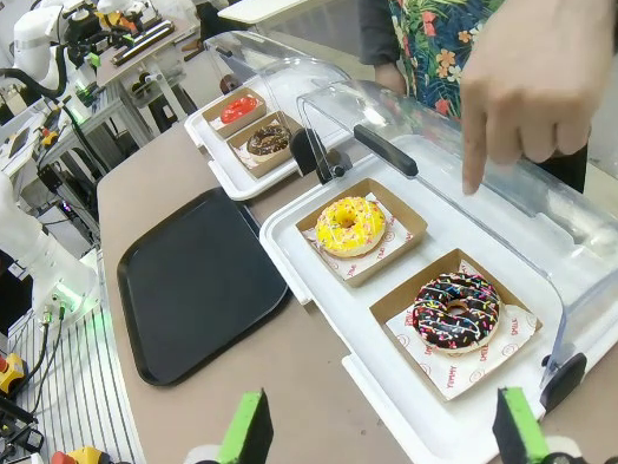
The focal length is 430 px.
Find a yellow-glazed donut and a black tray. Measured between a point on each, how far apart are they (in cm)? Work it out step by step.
Yellow-glazed donut: pixel (350, 226), depth ≈ 57.0 cm
Black tray: pixel (202, 282), depth ≈ 62.0 cm
Difference across the image ≈ 24.4 cm
Depth difference = 62.0 - 57.0 = 5.0 cm
Total distance = sqrt(difference across the image^2 + depth difference^2) = sqrt(24.4^2 + 5.0^2) = 24.9 cm
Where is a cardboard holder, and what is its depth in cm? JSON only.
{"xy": [367, 187], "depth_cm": 61.3}
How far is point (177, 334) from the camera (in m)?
0.569
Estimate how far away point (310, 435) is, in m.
0.431
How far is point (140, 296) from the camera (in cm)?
64.4
